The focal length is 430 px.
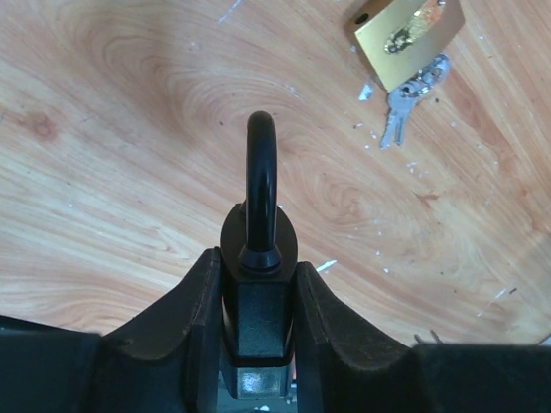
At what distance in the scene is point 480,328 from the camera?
50.0 cm

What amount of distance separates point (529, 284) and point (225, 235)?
468 millimetres

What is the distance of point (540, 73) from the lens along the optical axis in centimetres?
30.1

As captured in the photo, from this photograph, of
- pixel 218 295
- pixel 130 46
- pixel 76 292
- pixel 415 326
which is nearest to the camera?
pixel 218 295

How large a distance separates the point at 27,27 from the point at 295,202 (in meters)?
0.171

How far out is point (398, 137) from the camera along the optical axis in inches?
11.01

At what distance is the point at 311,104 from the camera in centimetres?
24.2

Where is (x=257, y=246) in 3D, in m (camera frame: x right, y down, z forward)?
(-0.005, 0.012, 0.123)

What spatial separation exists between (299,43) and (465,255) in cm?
27.2

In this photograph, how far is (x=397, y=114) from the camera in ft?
0.875

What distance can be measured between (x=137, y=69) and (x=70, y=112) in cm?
3.6

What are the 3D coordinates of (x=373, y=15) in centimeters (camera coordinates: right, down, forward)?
(4.8, -9.3, 21.2)

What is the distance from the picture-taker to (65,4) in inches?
6.70

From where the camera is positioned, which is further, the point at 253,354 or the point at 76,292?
the point at 76,292

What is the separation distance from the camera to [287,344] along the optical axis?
13.4cm

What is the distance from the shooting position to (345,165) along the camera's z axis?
0.277 metres

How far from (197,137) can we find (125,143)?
36 millimetres

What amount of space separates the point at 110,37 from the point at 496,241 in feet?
1.215

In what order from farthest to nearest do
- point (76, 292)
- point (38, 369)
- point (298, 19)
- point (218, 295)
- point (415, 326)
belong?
point (415, 326) → point (76, 292) → point (298, 19) → point (218, 295) → point (38, 369)

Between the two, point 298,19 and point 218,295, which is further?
point 298,19

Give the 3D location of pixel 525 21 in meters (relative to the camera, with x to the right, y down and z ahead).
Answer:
(0.155, -0.115, 0.270)

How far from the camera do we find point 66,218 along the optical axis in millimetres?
222
